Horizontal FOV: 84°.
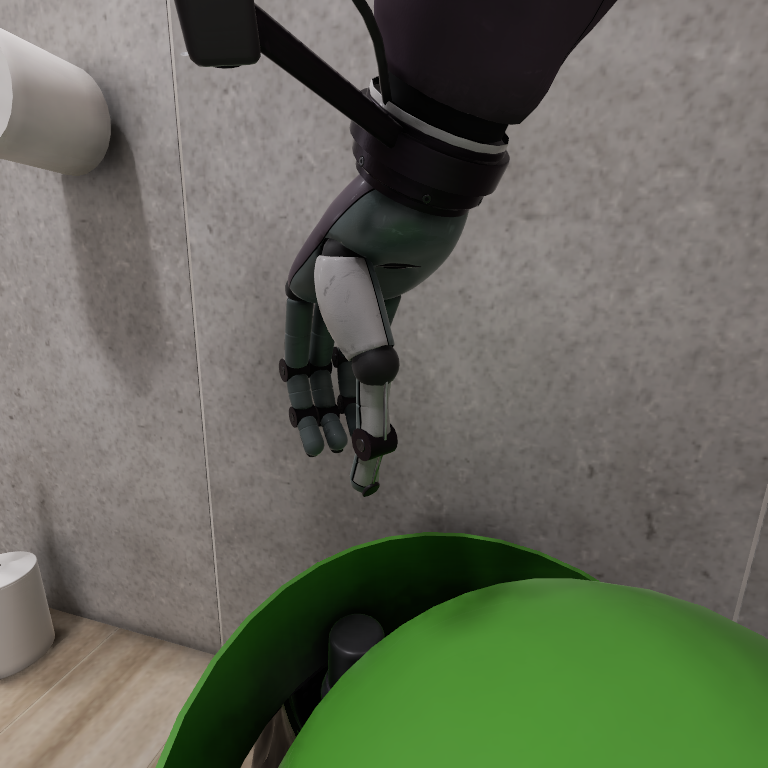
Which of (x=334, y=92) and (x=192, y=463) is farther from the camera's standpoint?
(x=192, y=463)

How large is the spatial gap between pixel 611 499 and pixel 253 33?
1.506ft

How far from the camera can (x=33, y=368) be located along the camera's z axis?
600mm

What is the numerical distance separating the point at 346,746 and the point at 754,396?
418mm

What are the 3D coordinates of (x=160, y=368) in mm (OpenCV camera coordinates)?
(-283, -20, 540)

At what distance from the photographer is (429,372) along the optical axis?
447 millimetres

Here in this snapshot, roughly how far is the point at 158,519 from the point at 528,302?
56.3 centimetres

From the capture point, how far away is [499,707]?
0.481ft

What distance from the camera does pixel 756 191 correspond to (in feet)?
1.119

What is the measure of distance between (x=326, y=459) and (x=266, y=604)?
27.8cm

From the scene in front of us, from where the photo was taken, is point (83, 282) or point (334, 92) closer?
point (334, 92)

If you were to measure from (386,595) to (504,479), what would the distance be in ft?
0.686

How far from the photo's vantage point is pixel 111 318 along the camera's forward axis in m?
0.543

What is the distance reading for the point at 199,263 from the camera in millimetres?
491

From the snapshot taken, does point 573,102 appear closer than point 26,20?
Yes

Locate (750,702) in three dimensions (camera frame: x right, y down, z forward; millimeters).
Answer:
(107, 93, 125)

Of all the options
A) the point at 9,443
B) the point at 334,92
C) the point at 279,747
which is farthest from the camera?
the point at 9,443

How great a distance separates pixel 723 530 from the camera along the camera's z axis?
40.4 cm

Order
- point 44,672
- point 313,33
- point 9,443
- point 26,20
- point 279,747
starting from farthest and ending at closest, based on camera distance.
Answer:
1. point 9,443
2. point 44,672
3. point 26,20
4. point 313,33
5. point 279,747

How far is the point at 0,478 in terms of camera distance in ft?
2.207

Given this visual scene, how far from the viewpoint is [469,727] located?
14.4 centimetres

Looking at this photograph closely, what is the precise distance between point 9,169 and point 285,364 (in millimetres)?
547

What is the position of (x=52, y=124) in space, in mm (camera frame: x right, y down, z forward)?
(-315, -246, 405)
